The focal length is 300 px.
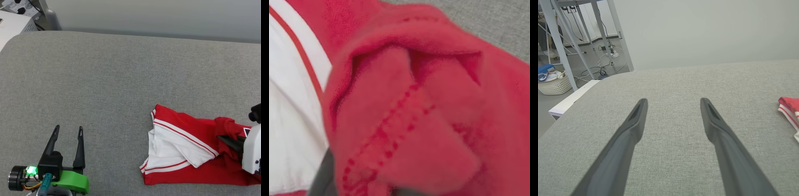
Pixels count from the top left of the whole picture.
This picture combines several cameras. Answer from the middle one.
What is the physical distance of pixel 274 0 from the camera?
0.594 feet

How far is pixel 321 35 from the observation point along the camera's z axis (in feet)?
0.568

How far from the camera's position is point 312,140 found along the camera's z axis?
16.0 centimetres

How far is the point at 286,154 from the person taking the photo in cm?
15.8

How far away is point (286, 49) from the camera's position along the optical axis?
176 millimetres

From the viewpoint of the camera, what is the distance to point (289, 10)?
0.179 metres

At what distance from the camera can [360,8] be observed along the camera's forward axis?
17.1 centimetres
